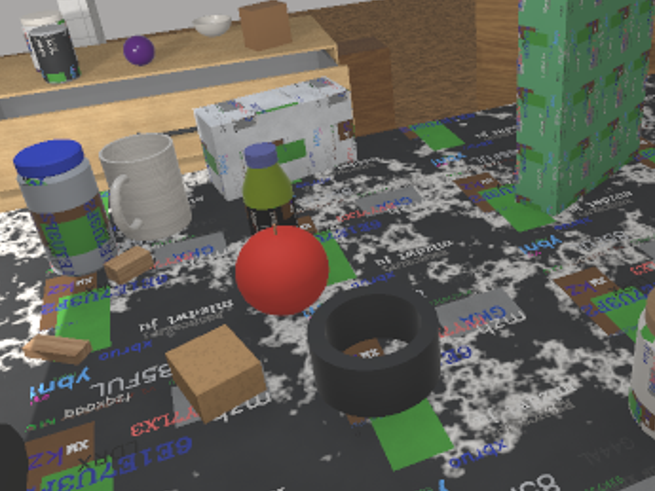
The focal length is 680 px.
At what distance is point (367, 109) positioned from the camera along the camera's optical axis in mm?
2432

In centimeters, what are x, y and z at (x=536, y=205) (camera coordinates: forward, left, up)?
(73.2, -23.4, 4.5)

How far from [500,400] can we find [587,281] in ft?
0.58

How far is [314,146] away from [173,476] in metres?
0.46

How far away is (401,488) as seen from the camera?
46.5 cm

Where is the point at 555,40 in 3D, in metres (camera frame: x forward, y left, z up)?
(0.620, -0.219, 0.198)

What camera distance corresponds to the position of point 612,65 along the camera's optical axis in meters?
0.69

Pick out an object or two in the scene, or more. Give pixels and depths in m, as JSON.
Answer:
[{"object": "mug", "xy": [145, 186], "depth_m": 0.750}, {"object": "jar", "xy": [65, 207], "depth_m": 0.693}]

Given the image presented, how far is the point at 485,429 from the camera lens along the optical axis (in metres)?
0.49

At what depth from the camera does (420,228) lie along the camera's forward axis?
73.4cm

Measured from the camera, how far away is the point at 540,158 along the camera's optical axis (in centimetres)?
69.8

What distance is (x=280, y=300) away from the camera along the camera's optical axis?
59.9 centimetres

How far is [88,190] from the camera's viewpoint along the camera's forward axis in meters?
0.70
